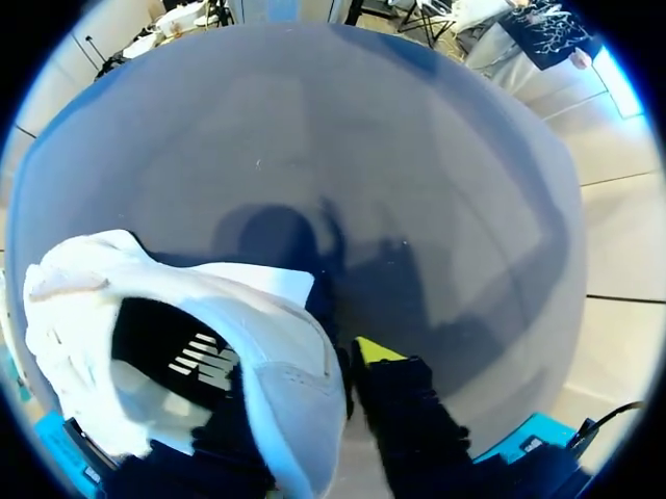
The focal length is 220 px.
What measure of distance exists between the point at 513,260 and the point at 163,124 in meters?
0.379

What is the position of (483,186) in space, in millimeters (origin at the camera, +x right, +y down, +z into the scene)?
(155, -69, 177)

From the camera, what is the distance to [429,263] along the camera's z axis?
0.535 feet

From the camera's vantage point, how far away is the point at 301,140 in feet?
0.484

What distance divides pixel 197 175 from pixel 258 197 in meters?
0.054

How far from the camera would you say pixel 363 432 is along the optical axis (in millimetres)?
151

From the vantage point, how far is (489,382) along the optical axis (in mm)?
179

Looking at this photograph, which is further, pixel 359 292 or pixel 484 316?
pixel 484 316

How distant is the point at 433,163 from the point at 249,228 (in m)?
0.160

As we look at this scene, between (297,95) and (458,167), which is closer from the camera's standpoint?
(297,95)

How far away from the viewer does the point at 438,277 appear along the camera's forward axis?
0.539 ft

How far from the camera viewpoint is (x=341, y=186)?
152 mm

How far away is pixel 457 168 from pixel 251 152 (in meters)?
0.180

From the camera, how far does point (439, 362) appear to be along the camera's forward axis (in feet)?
0.539

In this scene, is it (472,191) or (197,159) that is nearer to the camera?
(197,159)

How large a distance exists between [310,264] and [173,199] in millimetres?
117

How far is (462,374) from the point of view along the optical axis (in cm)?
17.0

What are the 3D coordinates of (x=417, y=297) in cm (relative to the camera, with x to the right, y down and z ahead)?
(6.8, 3.4, 16.1)

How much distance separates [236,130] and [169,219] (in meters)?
0.085

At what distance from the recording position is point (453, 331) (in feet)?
0.547

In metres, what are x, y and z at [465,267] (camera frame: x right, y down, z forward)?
(0.120, 0.012, 0.170)
